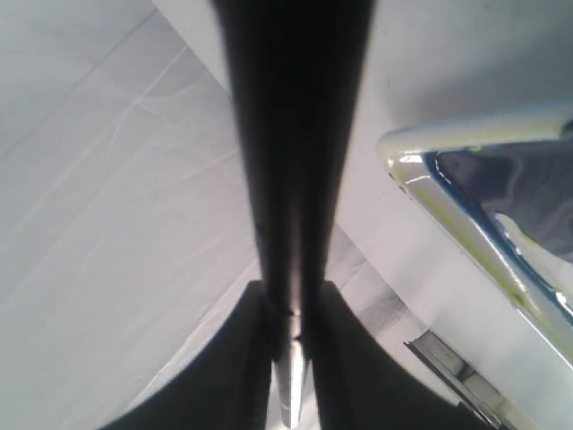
how much further back is the spot at pixel (71, 256) compared to the spot at pixel (530, 105)
Use centimeters. Reply in plain English. From the camera, the spot at pixel (71, 256) is more distant than the spot at pixel (530, 105) by 45 cm.
how much further back is the spot at pixel (215, 269) compared to the spot at pixel (352, 328)
Use centimeters. Reply in plain English. From the camera, the spot at pixel (215, 269) is more distant than the spot at pixel (352, 328) by 59 cm.
how much further back is the spot at pixel (141, 395) compared to the spot at pixel (446, 96)
Use centimeters. Reply in plain English. From the camera, the spot at pixel (141, 395) is more distant than the spot at pixel (446, 96) by 59 cm.
I'd like to know the distance between the spot at pixel (562, 73) and the spot at pixel (352, 328). Use centimeters. Reply in plain English. Going straight from the spot at pixel (562, 73) to the spot at pixel (352, 328) covers 6 cm.
